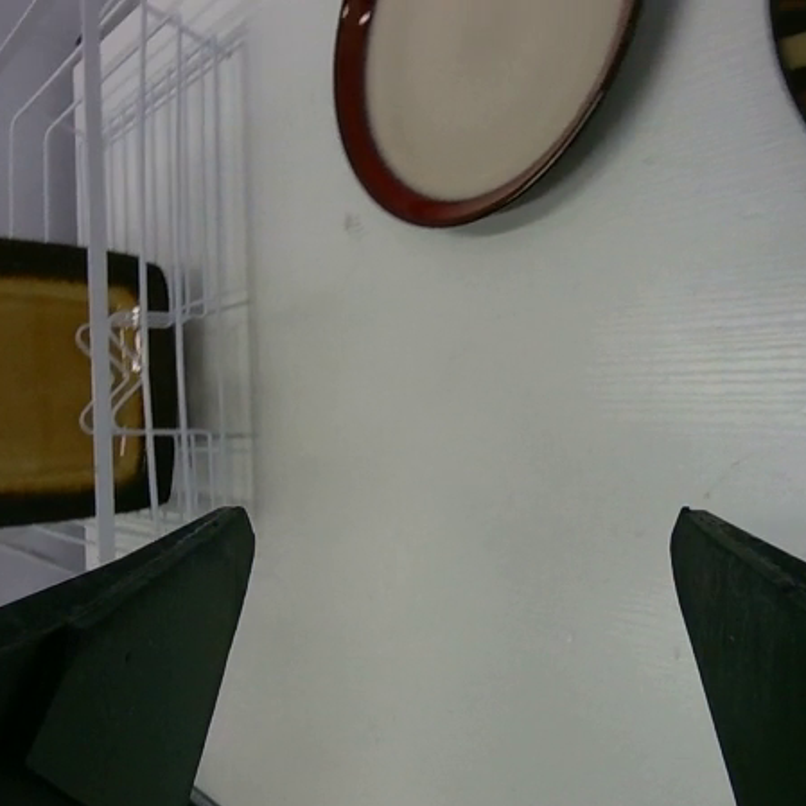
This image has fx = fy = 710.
If you stood in front of the camera facing into its lens, which hand would be on the side of the rack @ (x=97, y=266): left or right?
right

Measuring x from the photo's centre, increasing to the right, is the rack @ (x=97, y=266)'s horizontal error positive or negative?
negative

